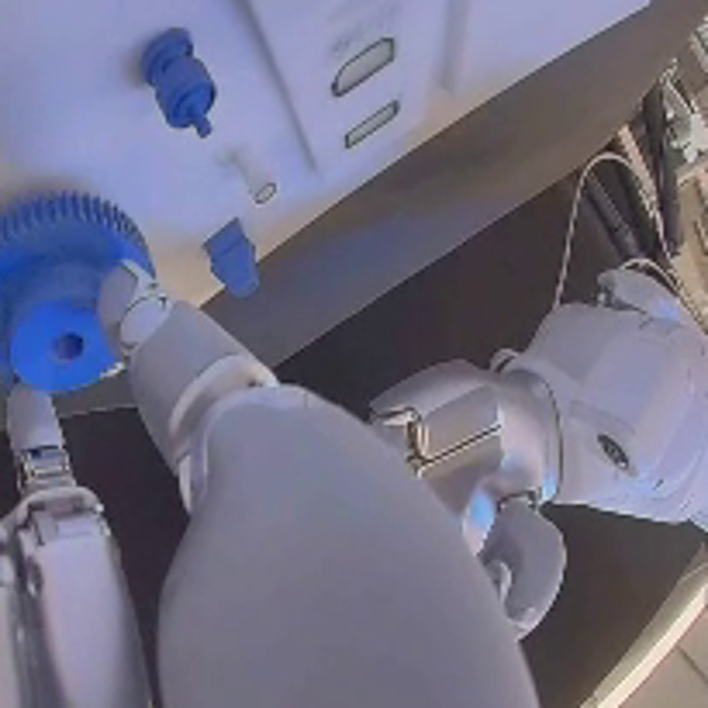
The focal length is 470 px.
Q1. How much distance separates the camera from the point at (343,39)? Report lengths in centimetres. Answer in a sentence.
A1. The point at (343,39) appears at a camera distance of 13.4 cm.

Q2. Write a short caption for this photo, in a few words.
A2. Robot hand gripping a blue gear

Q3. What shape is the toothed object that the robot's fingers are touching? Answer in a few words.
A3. Round, with a toothed edge

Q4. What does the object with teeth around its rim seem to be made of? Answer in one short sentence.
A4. It seems to be made of plastic.

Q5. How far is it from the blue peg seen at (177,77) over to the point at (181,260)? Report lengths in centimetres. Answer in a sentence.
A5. Going straight from the blue peg seen at (177,77) to the point at (181,260) covers 12.0 cm.

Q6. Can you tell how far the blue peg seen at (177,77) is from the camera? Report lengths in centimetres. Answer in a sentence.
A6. Looking through the camera, the blue peg seen at (177,77) is about 10.1 cm away.

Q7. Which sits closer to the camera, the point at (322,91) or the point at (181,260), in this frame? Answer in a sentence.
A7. Looking at the point at (322,91) and the point at (181,260), what sits nearer the lens is the point at (322,91).

